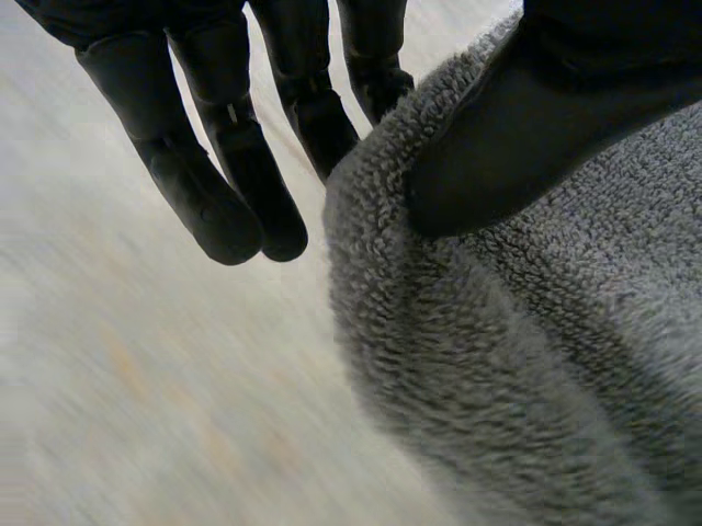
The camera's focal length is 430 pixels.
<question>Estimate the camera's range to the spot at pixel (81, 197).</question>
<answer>About 58.8 centimeters.</answer>
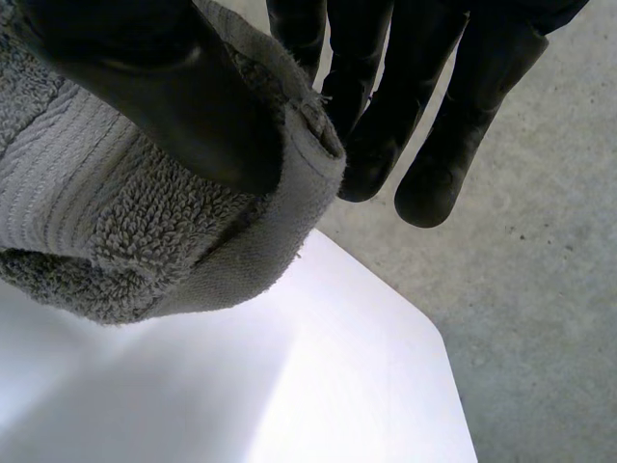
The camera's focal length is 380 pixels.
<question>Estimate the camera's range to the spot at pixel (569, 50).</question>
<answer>About 54.6 centimeters.</answer>
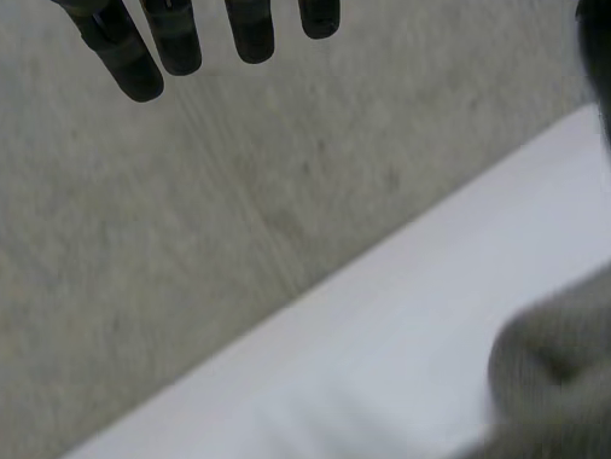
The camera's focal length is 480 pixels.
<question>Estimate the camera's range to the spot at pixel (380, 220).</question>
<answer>About 70.1 centimeters.</answer>
